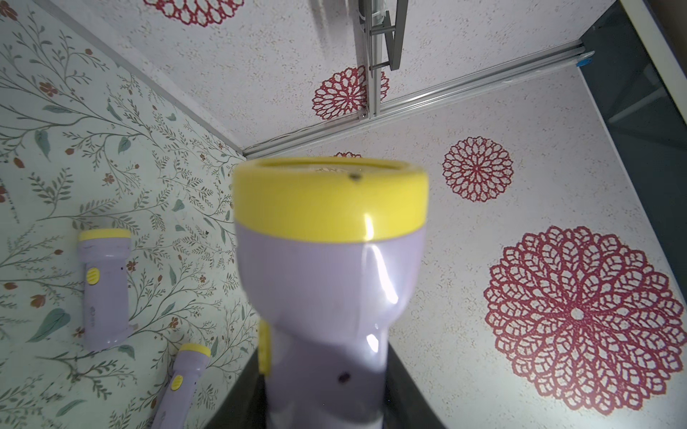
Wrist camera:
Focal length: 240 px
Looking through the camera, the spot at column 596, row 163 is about 59.6 centimeters away.
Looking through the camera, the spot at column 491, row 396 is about 57.6 centimeters away.
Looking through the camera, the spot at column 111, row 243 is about 26.5 centimeters away.
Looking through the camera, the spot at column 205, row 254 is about 45.7 centimeters away.
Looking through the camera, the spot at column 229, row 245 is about 53.6 centimeters away.
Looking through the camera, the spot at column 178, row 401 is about 31.2 centimeters away.
